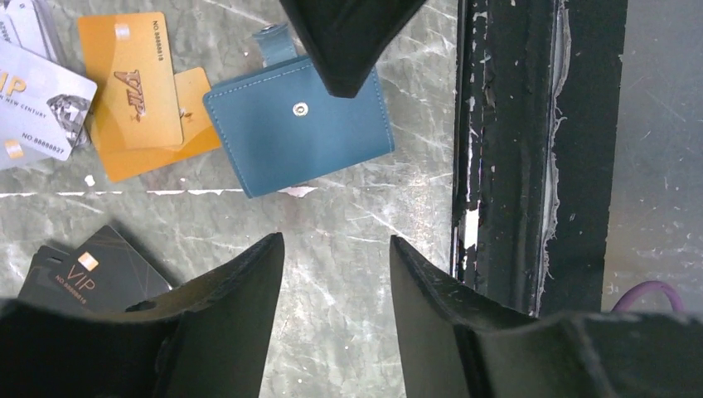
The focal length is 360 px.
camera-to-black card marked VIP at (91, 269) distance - 23.8 cm
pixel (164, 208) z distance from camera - 24.8 cm
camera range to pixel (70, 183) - 23.9 cm
